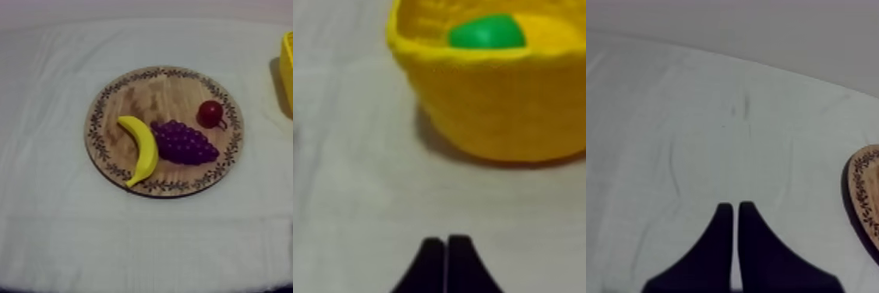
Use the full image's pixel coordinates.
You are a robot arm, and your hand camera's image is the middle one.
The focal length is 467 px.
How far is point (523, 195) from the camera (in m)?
0.314
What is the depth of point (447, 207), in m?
0.313
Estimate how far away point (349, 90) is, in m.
0.407
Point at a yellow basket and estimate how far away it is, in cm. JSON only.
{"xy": [526, 99], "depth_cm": 27.2}
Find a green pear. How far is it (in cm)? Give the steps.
Location: (487, 32)
Opposite edges: (447, 34), (522, 30)
Apparent span = √((522 - 447)² + (34 - 30)²) = 75 px
Real span ≈ 6.1 cm
Depth = focal length × real span / apparent span = 467 × 6.1 / 75 = 38.0 cm
